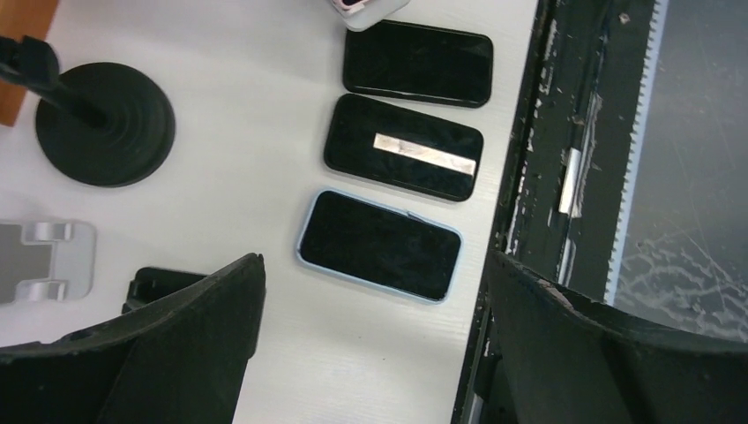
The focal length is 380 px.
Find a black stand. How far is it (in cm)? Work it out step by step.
Location: (105, 114)
Edge pixels: (62, 172), (94, 62)
Size in pixels = sqrt((94 - 62)**2 + (172 - 62)**2) = 115 px
Physical size ~ 10.1 cm
Distance = focal length * physical size / size in pixels = 380 * 10.1 / 115 = 33.4 cm
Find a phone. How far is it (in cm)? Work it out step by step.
Location: (367, 243)
Edge pixels: (305, 224), (453, 269)
Size in pixels = sqrt((453 - 305)**2 + (269 - 224)**2) = 155 px
Physical size ~ 14.6 cm
Distance = focal length * physical size / size in pixels = 380 * 14.6 / 155 = 35.8 cm
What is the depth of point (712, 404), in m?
0.052
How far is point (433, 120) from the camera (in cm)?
37.4
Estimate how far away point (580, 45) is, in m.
0.410
